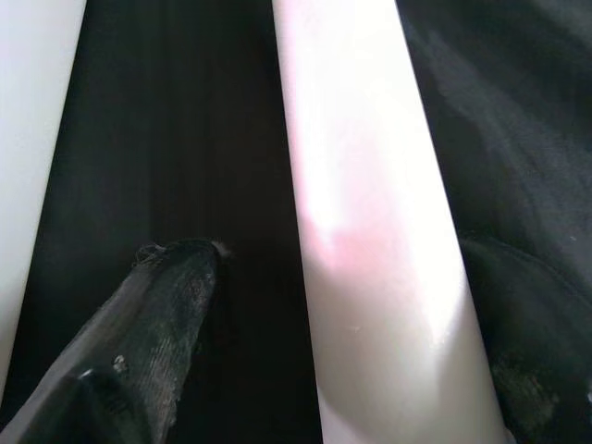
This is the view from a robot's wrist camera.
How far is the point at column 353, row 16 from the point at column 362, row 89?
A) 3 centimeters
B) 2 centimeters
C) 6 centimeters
B) 2 centimeters
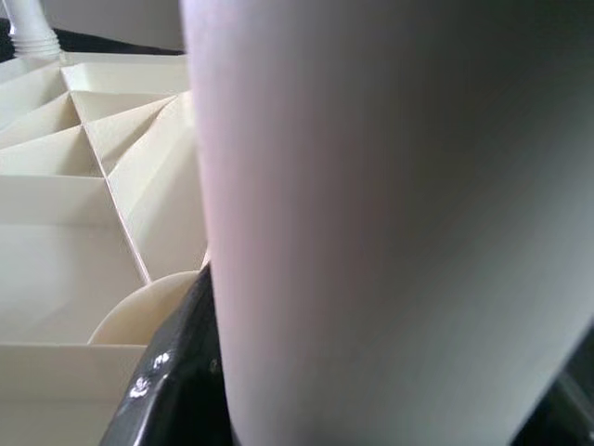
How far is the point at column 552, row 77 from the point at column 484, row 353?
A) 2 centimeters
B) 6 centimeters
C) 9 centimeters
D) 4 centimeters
D) 4 centimeters
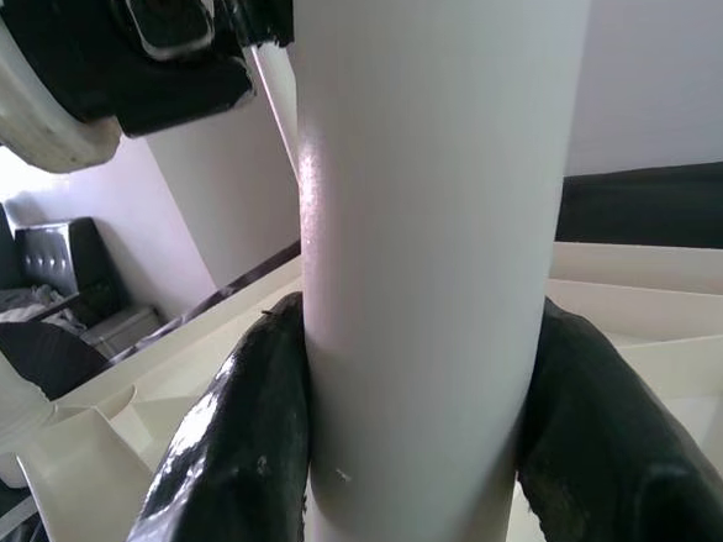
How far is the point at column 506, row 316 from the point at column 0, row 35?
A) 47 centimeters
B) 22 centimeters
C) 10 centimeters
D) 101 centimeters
C) 10 centimeters
